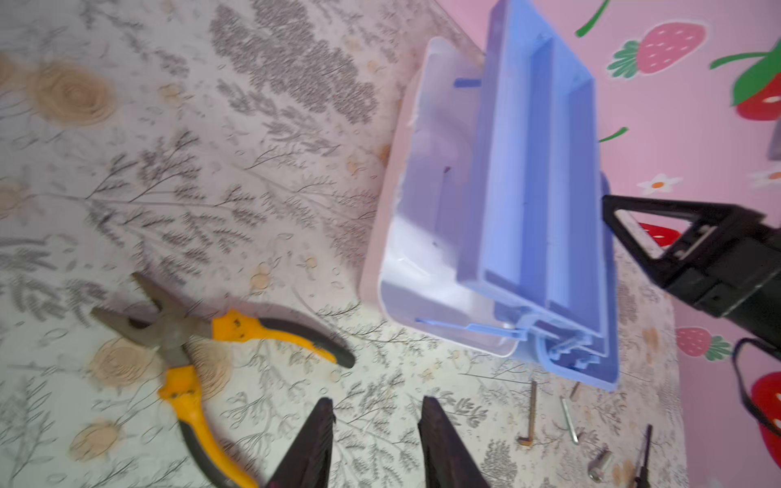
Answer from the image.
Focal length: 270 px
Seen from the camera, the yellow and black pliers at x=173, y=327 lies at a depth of 16.7 cm.
